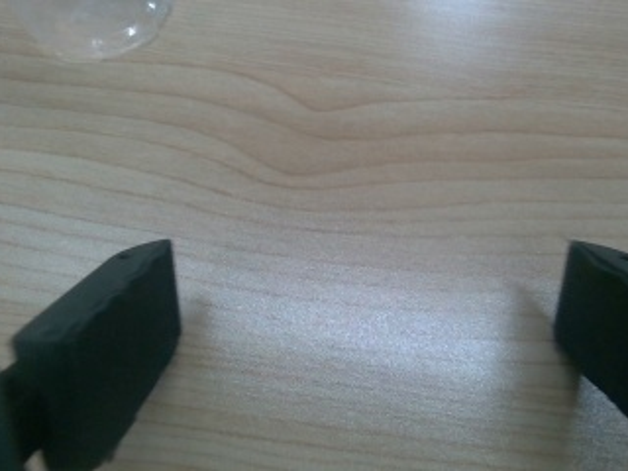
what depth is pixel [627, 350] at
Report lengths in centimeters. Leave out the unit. 6.8
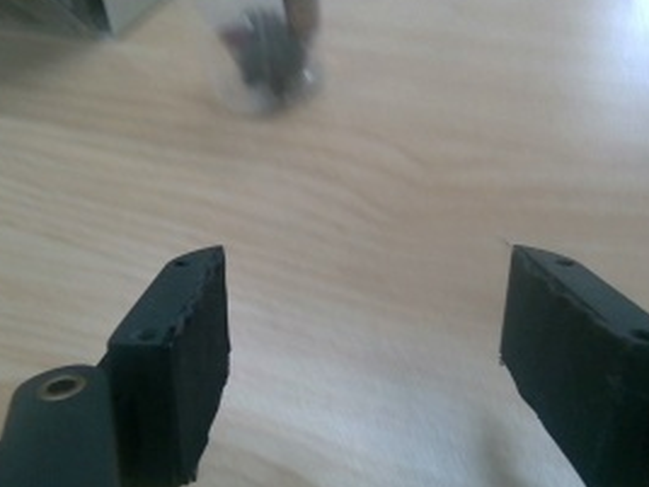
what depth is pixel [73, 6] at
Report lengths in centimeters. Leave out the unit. 25.9
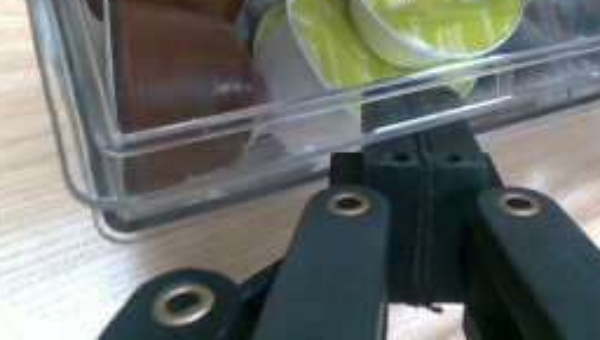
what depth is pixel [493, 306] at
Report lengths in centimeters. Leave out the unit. 7.5
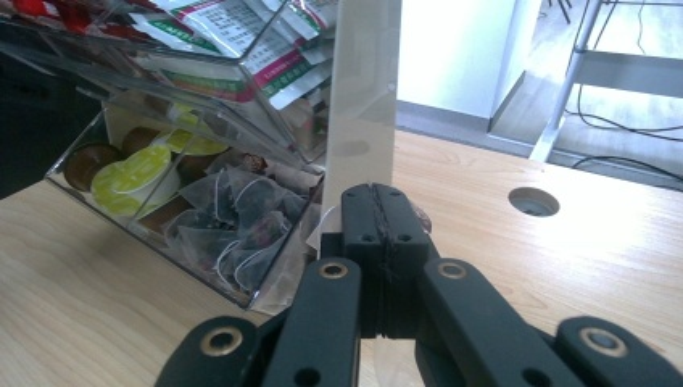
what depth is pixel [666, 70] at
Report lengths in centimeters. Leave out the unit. 136.4
